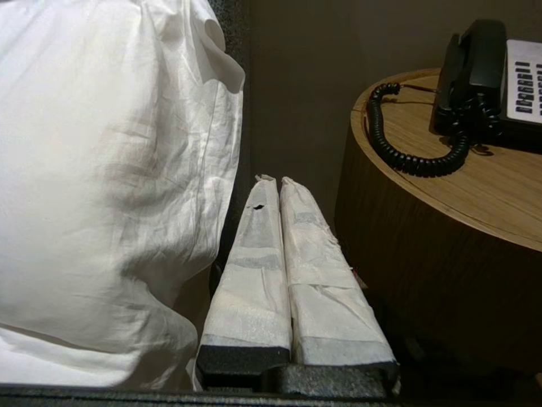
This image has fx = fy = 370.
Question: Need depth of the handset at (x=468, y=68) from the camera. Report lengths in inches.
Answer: 16.6 inches.

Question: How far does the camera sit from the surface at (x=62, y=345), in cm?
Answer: 23.6 centimeters.

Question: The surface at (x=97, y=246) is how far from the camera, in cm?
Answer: 24.4 centimeters.

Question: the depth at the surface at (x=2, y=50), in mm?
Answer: 317 millimeters.

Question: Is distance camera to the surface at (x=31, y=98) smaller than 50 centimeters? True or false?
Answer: True.

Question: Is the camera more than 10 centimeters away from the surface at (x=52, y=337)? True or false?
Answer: True.

